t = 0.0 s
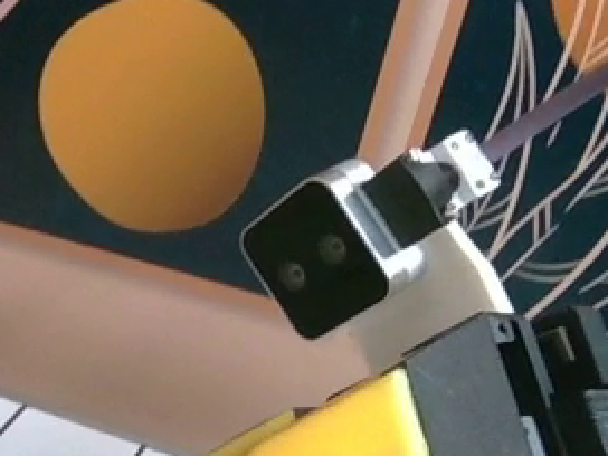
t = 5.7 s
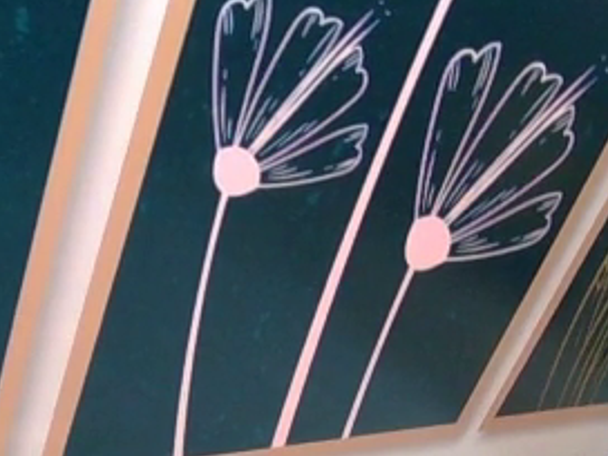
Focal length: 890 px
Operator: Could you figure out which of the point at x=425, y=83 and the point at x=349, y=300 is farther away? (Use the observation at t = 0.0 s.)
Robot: the point at x=425, y=83
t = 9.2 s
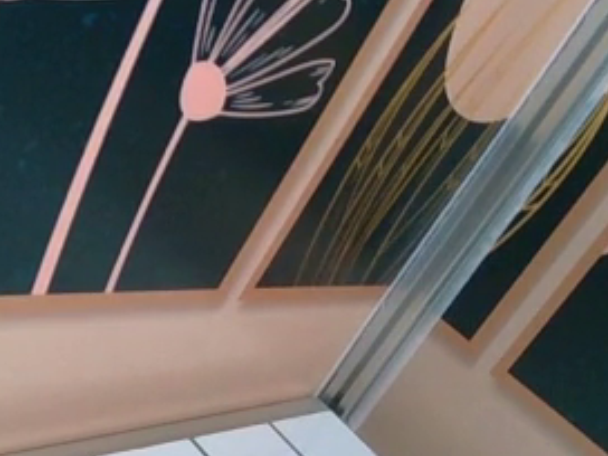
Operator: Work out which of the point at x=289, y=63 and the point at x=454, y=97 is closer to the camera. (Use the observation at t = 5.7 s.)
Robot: the point at x=289, y=63
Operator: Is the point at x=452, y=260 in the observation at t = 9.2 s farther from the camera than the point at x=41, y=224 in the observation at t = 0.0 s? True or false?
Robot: true
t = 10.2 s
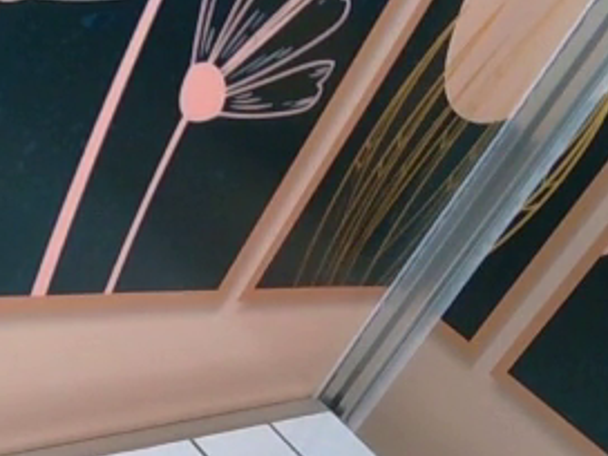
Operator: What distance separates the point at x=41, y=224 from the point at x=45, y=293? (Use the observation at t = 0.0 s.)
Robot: 0.060 m
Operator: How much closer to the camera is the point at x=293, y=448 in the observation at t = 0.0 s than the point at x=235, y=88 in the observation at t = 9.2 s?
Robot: 0.321 m
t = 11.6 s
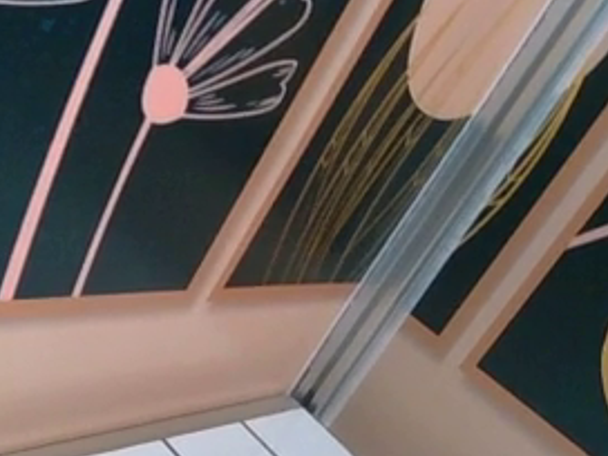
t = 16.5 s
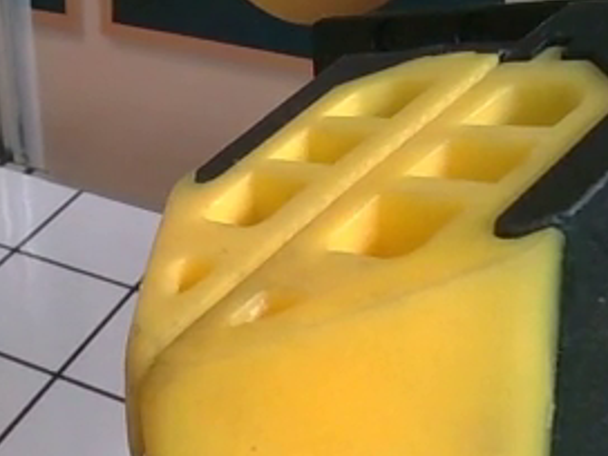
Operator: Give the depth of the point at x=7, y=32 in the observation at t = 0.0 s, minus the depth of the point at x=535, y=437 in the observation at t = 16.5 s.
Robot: 0.584 m
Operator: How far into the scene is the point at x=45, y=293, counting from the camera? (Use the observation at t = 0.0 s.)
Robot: 0.727 m
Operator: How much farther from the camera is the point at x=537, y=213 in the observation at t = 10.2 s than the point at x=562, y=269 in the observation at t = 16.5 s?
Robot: 0.725 m
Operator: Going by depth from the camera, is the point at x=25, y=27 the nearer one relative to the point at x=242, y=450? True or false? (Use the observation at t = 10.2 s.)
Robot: true
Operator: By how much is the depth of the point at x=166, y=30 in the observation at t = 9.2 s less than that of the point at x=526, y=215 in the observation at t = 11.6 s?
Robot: 0.363 m
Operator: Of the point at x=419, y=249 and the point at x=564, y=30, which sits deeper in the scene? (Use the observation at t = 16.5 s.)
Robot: the point at x=564, y=30
